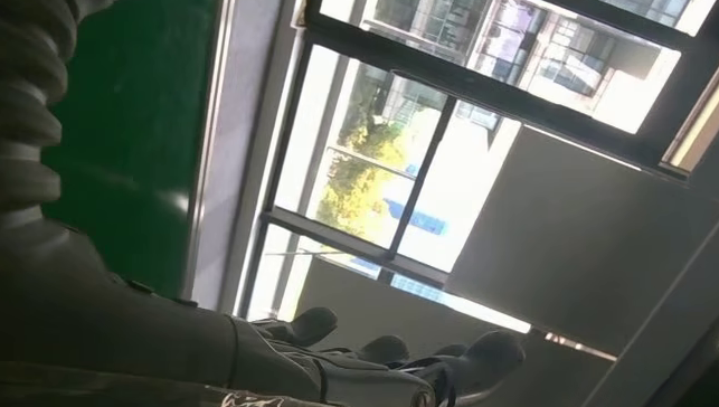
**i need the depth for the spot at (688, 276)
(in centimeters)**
Depth: 243.9 centimeters.

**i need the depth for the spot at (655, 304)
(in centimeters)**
Depth: 254.7 centimeters.

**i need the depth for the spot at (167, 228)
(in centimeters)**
Depth: 88.9 centimeters.

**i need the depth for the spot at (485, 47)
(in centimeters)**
Depth: 260.1 centimeters.

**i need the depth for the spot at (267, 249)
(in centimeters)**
Depth: 337.1 centimeters.

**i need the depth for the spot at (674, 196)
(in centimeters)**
Depth: 238.0 centimeters.

